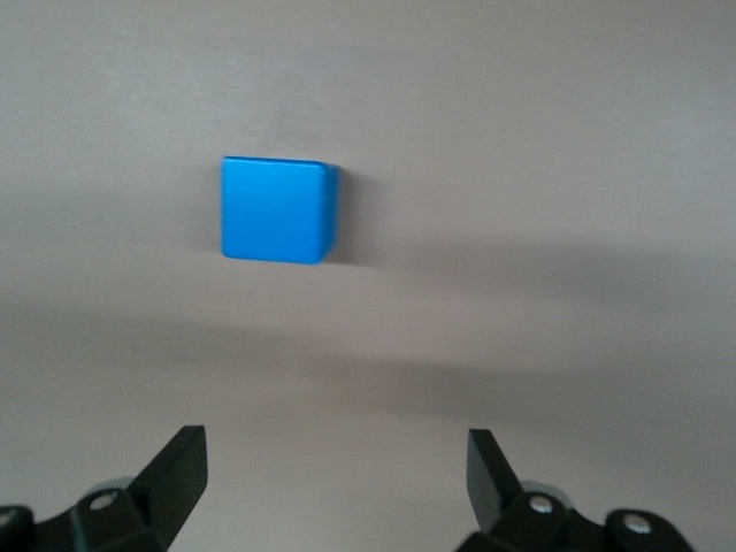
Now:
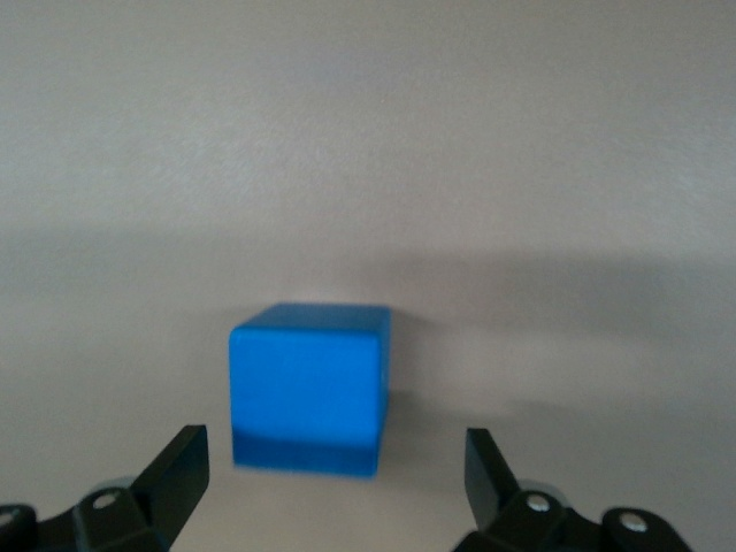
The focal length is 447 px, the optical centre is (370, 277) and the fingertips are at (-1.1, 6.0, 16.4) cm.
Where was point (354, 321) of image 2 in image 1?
[311, 164]
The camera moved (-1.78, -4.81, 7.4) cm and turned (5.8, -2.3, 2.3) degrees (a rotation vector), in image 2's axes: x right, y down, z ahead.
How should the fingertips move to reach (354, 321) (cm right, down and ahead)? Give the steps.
Same point in image 1: (311, 164)
Lens distortion: small
With the camera's turn undone = (311, 164) rotated by (-5.8, 2.3, -2.3) degrees = (327, 214)
Shift in y = 214 - 321 = -107 px
Pixels from centre = 214 - 277 = -63 px
Depth = (focal length * move down - pixels from centre * move ahead) / shift = (447 * (-4.81) - (-63) * 7.4) / (-107) = (-2150.07 - (-466.2)) / (-107) = -1683.87 / (-107) = 15.7 cm
Right of the camera = (x - centre x) * depth / focal length = (354 - 370) * 15.7 / 447 = -0.6 cm
Down from the camera = (y - centre y) * depth / focal length = (321 - 277) * 15.7 / 447 = 1.5 cm
Offset = (right, down, depth) - fingertips = (-0.6, 1.5, 15.7) - (-1.1, 6.0, 16.4) = (0.5, -4.5, -0.7) cm
Would closing now pinch that exact spot? no
